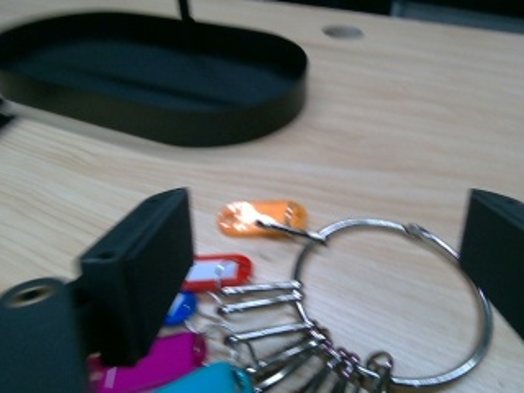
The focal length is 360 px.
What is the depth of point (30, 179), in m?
0.22
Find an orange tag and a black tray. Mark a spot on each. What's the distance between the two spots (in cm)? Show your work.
Orange tag: at (284, 212), depth ≈ 19.2 cm
Black tray: at (184, 82), depth ≈ 31.8 cm
Gap across the image ≈ 14.5 cm
Depth gap = 31.8 - 19.2 = 12.6 cm
Straight-line distance = √(gap across the image² + depth gap²) = √(14.5² + 12.6²) = 19.2 cm
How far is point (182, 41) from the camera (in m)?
0.36
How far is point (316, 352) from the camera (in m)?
0.14
